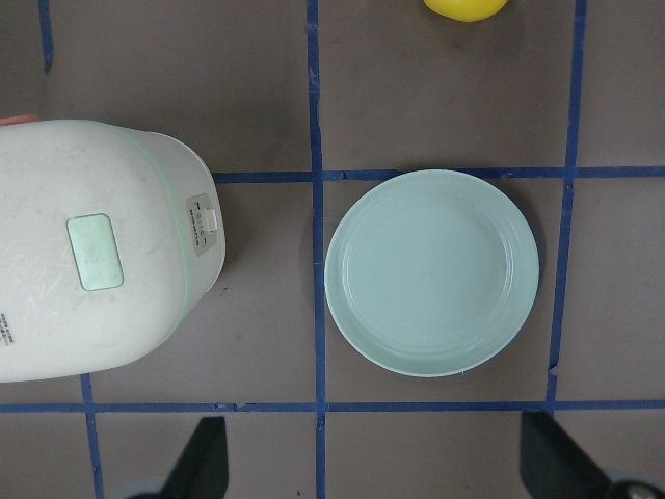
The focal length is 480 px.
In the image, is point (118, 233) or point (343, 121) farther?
point (343, 121)

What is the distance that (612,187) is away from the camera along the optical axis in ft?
1.50

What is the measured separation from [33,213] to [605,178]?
0.47 meters

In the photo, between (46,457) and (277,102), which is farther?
(46,457)

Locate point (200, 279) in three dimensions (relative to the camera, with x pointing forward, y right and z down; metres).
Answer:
(0.356, -0.103, 0.024)

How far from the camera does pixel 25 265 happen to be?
0.940ft

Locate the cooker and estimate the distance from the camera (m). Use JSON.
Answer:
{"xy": [94, 251], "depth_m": 0.286}

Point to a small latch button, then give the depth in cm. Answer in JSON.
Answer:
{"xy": [208, 221], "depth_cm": 38.6}

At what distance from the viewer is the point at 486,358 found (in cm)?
46.6

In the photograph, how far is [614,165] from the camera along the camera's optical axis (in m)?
0.45

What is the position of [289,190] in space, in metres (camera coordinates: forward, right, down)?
(0.464, -0.048, -0.054)

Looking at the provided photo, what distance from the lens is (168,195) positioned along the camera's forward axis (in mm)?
310

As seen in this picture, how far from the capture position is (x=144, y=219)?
289 mm

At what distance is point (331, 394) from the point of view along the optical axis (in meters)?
0.50

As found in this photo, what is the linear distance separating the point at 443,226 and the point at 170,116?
0.909ft

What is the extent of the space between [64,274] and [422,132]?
0.32 metres

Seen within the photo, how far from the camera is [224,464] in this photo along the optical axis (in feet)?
0.48

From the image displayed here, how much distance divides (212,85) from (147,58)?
64mm
